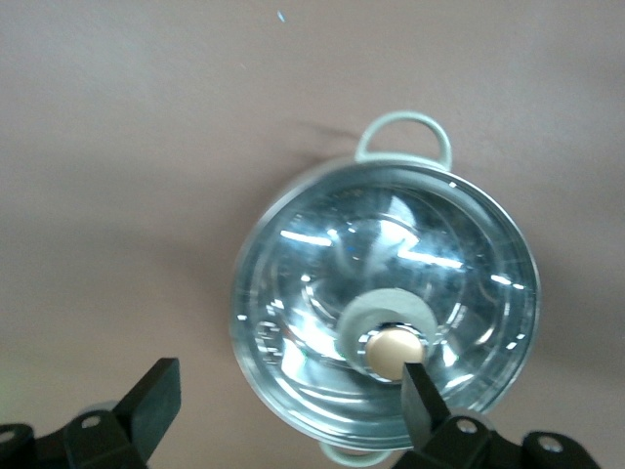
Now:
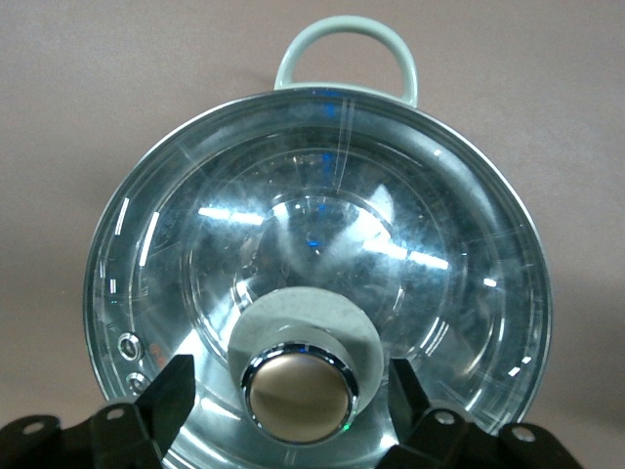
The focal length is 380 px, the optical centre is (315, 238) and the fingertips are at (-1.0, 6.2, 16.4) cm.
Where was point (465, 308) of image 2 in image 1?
[478, 295]
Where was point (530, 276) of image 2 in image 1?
[524, 274]
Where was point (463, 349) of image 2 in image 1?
[478, 325]
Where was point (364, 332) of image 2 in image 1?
[426, 315]
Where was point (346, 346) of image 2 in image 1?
[416, 323]
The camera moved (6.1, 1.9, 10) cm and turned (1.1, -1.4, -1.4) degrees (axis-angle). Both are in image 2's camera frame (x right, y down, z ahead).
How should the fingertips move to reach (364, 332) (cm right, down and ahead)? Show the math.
In image 1: (426, 315)
Lens distortion: small
With the camera's turn undone = (426, 315) rotated by (-1.1, 1.4, 1.4) degrees = (435, 326)
Parallax in x = 435 − 364 = 71 px
Pixels from centre = 435 − 315 = 120 px
Depth = (focal length × move right − pixels from centre × move ahead) / parallax = (380 × 6.1 − 120 × 10) / 71 = (2318 − 1200) / 71 = 1118 / 71 = 15.7 cm
Right of the camera = (x − centre x) × depth / focal length = (364 − 315) × 15.7 / 380 = 2.0 cm
Down from the camera = (y − centre y) × depth / focal length = (332 − 238) × 15.7 / 380 = 3.9 cm
From the fingertips = (right, down, depth) − fingertips = (2.0, 3.9, 15.7) − (-1.0, 6.2, 16.4) = (3.0, -2.3, -0.7) cm
Would the fingertips close on that exact spot? no
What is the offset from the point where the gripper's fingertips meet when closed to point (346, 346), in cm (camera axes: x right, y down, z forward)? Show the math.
In image 1: (416, 323)
Lens distortion: small
With the camera's turn undone = (416, 323) rotated by (-1.1, 1.4, 1.4) degrees = (424, 334)
Parallax in x = 424 − 346 = 78 px
Pixels from centre = 424 − 315 = 109 px
Depth = (focal length × move right − pixels from centre × move ahead) / parallax = (380 × 6.1 − 109 × 10) / 78 = (2318 − 1090) / 78 = 1228 / 78 = 15.7 cm
Right of the camera = (x − centre x) × depth / focal length = (346 − 315) × 15.7 / 380 = 1.3 cm
Down from the camera = (y − centre y) × depth / focal length = (346 − 238) × 15.7 / 380 = 4.5 cm
From the fingertips = (right, down, depth) − fingertips = (1.3, 4.5, 15.7) − (-1.0, 6.2, 16.4) = (2.3, -1.7, -0.7) cm
Would the fingertips close on that exact spot? maybe
